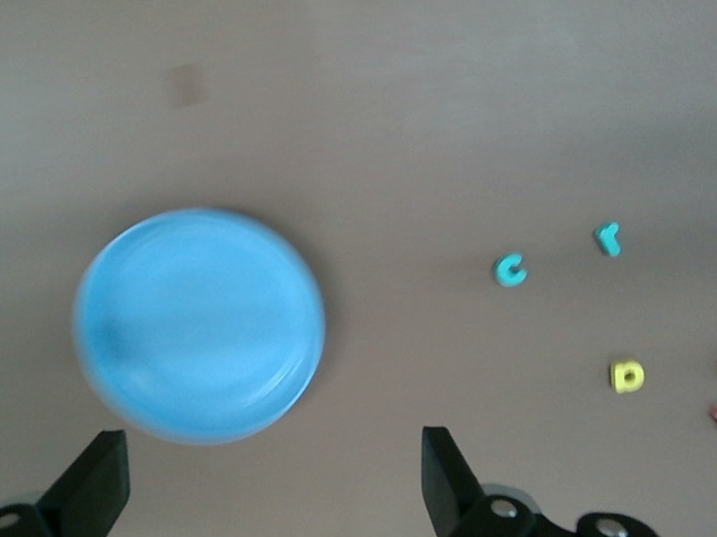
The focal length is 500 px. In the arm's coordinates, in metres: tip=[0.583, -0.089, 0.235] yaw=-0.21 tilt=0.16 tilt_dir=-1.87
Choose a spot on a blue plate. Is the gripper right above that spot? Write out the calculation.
Blue plate: pixel (200, 323)
Where the gripper would land: (300, 251)
Error right in the image: about -0.086 m
Error up in the image: about -0.061 m
Image right, in the arm's axes = (cos(yaw), sin(yaw)) = (cos(-0.21), sin(-0.21)) = (0.978, -0.208)
Image up, in the arm's axes = (-sin(yaw), cos(yaw)) = (0.208, 0.978)
Move = error right * image right + error up * image up = -0.086 * (0.978, -0.208) + (-0.061) * (0.208, 0.978) = (-0.097, -0.042) m
Goal = tip + move = (0.583, -0.089) + (-0.097, -0.042) = (0.486, -0.131) m
Length of the move = sqrt((-0.097)^2 + (-0.042)^2) = 0.106 m
Lined up (within 0.02 m)? 0.106 >= 0.02, so no
